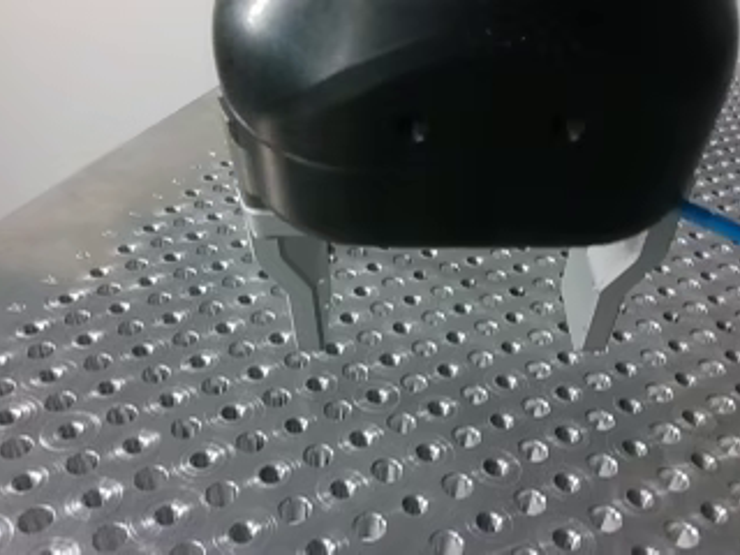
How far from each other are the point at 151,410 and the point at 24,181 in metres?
1.500

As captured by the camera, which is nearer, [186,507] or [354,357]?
[186,507]

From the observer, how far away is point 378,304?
27.0cm

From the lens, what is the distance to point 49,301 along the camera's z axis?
10.24 inches

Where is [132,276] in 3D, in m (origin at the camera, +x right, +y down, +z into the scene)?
(-0.092, 0.000, 0.277)

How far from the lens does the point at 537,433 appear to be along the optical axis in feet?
0.695

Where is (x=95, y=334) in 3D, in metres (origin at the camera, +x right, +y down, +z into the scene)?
(-0.093, 0.019, 0.244)

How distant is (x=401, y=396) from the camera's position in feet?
0.734

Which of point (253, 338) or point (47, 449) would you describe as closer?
point (47, 449)

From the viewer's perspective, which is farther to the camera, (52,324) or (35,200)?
(35,200)

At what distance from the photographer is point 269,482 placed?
7.52 inches

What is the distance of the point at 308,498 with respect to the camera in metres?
0.186

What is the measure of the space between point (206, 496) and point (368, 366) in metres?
0.072

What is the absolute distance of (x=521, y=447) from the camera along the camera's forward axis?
207 millimetres

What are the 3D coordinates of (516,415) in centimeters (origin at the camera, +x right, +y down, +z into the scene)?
(4.6, 4.3, 21.8)

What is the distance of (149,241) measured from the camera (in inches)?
11.87

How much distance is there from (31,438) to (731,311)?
10.03 inches

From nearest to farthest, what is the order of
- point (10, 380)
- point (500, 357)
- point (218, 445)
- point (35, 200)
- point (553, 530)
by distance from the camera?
point (553, 530)
point (218, 445)
point (10, 380)
point (500, 357)
point (35, 200)

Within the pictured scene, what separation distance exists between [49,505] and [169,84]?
1266 mm

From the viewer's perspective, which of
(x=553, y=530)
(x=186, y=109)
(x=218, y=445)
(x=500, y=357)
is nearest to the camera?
(x=553, y=530)

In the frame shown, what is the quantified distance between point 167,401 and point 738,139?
1.361 ft

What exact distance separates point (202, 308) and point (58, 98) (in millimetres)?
1317

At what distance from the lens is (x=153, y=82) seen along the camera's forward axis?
4.409ft
